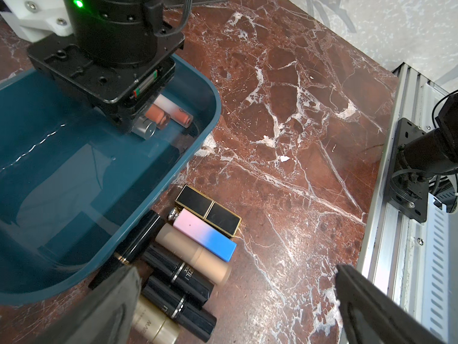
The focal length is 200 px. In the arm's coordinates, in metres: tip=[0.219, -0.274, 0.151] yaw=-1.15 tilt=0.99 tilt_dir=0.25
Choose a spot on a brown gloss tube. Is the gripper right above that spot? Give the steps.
Brown gloss tube: at (189, 251)
Going straight down, the gripper lands at: (202, 278)
Offset right in the picture ≈ -0.016 m
Offset up in the picture ≈ 0.023 m
Picture right, in the arm's axes = (cos(yaw), sin(yaw)) = (cos(-1.15), sin(-1.15)) = (0.408, -0.913)
Picture up, in the arm's axes = (-sin(yaw), cos(yaw)) = (0.913, 0.408)
Move = offset right × picture right + offset up × picture up = -0.016 × (0.408, -0.913) + 0.023 × (0.913, 0.408) = (0.014, 0.024) m
Goal = tip + move = (0.219, -0.274) + (0.014, 0.024) = (0.233, -0.250) m
Distance to move = √(0.014² + 0.024²) = 0.028 m
Lined up (within 0.02 m)? 0.028 ≥ 0.02, so no
